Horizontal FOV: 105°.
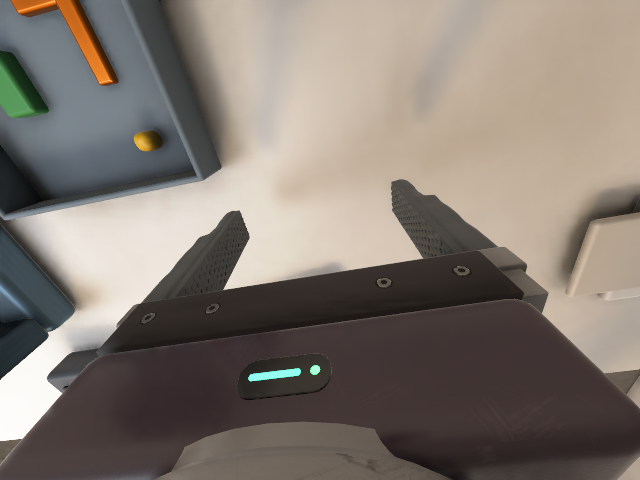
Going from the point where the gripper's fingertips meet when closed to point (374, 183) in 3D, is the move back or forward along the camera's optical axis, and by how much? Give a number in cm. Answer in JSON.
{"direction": "forward", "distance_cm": 3.8}

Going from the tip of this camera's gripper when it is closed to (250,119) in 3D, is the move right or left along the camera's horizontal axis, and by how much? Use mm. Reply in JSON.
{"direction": "left", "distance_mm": 53}

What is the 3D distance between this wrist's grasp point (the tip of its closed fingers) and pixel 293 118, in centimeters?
7.9

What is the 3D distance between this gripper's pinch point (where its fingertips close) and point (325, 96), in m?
0.089

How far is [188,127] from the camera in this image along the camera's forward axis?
171 millimetres

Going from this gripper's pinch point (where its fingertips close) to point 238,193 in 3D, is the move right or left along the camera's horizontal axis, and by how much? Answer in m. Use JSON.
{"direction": "left", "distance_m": 0.072}

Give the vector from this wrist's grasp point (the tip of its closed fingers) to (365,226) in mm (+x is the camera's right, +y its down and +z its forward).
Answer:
(47, 8, 59)

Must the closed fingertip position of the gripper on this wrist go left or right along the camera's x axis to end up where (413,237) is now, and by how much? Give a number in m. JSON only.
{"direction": "right", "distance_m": 0.055}

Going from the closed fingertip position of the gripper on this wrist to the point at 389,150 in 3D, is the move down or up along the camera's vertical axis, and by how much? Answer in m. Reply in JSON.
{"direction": "up", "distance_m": 0.054}

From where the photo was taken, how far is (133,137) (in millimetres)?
196

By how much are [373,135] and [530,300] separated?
0.557ft

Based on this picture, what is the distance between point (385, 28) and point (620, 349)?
0.491 m

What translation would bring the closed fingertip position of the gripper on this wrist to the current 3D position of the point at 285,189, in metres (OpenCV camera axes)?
(-0.029, -0.024, 0.041)

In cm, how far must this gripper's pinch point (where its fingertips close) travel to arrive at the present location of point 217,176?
10.1

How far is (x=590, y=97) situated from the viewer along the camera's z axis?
0.191 m

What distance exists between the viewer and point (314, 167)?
0.216 m

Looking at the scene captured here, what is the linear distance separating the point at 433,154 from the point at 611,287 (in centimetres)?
23.9

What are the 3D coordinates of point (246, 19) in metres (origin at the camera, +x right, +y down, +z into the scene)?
(-0.050, -0.150, 0.168)

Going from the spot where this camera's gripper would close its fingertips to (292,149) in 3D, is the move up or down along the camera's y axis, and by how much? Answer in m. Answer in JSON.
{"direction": "up", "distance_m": 0.055}

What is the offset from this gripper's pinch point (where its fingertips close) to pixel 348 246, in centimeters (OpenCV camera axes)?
(3.2, 2.8, 7.0)
